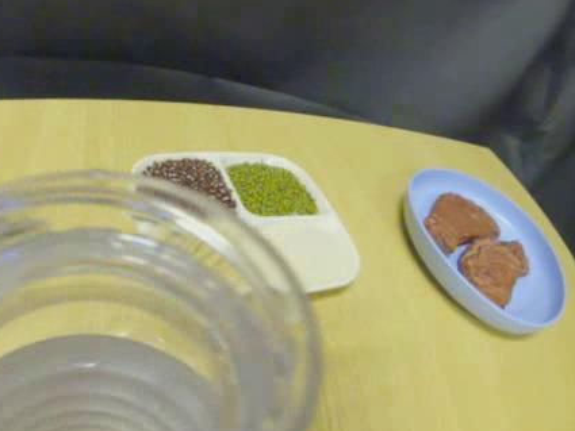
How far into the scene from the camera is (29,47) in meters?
0.502

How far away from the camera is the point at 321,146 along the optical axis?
442 mm

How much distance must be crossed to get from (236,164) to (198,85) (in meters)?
0.312

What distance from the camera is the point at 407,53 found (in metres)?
0.613

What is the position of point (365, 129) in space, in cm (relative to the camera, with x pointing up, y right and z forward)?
(11.1, 9.8, 50.5)

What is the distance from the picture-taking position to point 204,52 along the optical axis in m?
0.570

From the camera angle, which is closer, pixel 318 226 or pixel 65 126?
pixel 318 226

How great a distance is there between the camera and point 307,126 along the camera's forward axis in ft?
1.546

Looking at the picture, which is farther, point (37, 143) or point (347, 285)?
point (37, 143)

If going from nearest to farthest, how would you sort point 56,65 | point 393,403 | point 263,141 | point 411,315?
1. point 393,403
2. point 411,315
3. point 263,141
4. point 56,65

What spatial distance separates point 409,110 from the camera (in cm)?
67.4

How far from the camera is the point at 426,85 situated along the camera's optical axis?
2.131ft

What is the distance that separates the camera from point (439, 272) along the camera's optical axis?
1.035 ft

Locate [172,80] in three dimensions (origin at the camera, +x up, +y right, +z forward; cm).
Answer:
(21.9, -14.5, 58.8)

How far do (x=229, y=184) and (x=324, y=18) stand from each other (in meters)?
0.391

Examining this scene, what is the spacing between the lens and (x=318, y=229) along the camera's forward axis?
1.012 feet

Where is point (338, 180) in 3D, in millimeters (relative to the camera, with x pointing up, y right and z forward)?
(36, 48, 400)

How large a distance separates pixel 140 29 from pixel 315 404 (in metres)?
0.541

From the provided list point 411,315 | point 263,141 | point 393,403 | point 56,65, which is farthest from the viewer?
point 56,65

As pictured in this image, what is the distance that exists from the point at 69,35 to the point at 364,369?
0.562 meters

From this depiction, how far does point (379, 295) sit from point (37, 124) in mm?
349

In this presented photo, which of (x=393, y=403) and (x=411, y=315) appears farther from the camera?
(x=411, y=315)

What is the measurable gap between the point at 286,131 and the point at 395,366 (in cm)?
28.1
